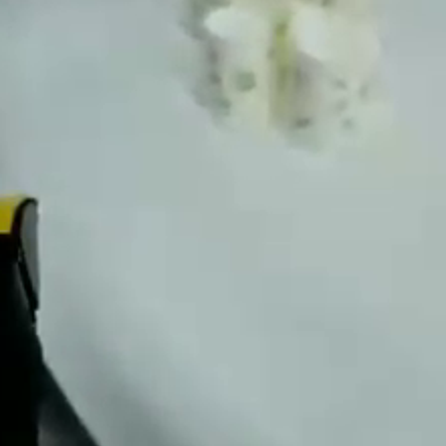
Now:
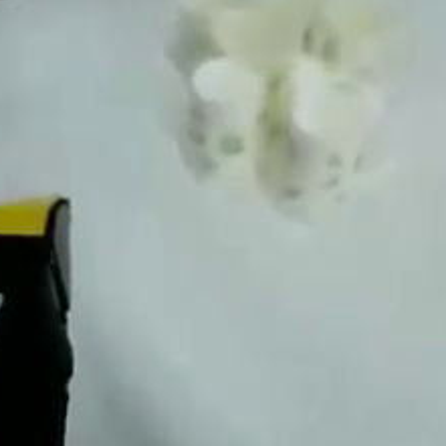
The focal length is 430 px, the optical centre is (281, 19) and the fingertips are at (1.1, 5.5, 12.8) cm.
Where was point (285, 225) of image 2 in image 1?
[297, 161]
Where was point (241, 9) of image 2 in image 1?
out of view
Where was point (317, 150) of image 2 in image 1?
[324, 75]
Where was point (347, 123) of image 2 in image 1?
[350, 56]
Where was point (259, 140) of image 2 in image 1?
[270, 76]
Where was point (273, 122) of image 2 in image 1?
[281, 62]
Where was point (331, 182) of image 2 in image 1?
[340, 106]
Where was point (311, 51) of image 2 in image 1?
[311, 1]
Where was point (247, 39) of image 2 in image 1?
out of view
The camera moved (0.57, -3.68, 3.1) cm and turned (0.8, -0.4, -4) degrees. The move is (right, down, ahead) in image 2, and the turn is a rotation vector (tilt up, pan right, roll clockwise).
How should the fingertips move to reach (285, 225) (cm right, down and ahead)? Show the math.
Match in image 1: (297, 161)
Lens distortion: too large to triangulate
Depth: about 28.4 cm
Right of the camera: about 0.3 cm
Down from the camera: about 14.8 cm
From the fingertips = (right, down, depth) - fingertips = (0.3, 14.8, 28.4) - (1.1, 5.5, 12.8) = (-0.8, 9.3, 15.6) cm
Is that point where the fingertips would close? no
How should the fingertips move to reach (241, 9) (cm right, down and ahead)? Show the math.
Match in image 1: out of view, so can't triangulate
Depth: about 38.2 cm
Right of the camera = (x - centre x) * depth / focal length = (241 - 281) * 38.2 / 430 = -3.6 cm
Down from the camera = (y - centre y) * depth / focal length = (9 - 19) * 38.2 / 430 = -0.9 cm
From the fingertips = (right, down, depth) - fingertips = (-3.6, -0.9, 38.2) - (1.1, 5.5, 12.8) = (-4.7, -6.4, 25.4) cm
Is that point where the fingertips would close? no
